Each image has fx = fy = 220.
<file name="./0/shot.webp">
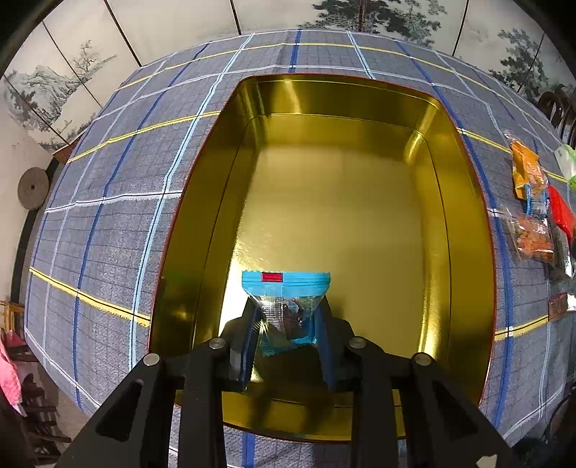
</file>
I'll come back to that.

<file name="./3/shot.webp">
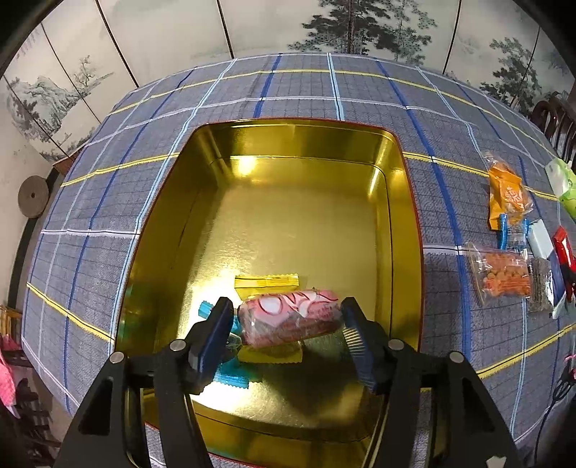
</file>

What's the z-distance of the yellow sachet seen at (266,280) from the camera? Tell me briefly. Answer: 14.3cm, roughly.
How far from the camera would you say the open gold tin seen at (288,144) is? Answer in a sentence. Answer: The camera is 18.6cm from the open gold tin seen at (288,144).
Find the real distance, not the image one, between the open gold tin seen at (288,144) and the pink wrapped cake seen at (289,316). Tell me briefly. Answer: Estimated: 15.1cm.
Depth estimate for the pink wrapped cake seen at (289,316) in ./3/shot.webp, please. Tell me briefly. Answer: Close to 10.2cm.
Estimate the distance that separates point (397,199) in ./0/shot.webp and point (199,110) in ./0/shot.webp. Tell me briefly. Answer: Roughly 23.6cm in a straight line.
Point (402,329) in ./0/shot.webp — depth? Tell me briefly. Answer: 12.2cm.
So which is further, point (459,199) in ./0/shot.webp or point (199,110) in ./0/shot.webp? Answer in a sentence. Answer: The farther one is point (199,110) in ./0/shot.webp.
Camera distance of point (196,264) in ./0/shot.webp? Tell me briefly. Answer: 13.0cm from the camera.
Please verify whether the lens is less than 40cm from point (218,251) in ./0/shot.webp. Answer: yes
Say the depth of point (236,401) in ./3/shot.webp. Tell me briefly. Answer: About 12.5cm from the camera.
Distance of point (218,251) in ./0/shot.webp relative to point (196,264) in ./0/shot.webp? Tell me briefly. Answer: Roughly 2.2cm.
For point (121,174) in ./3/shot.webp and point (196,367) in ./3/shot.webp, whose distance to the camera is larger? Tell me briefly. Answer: Point (121,174) in ./3/shot.webp, by depth.
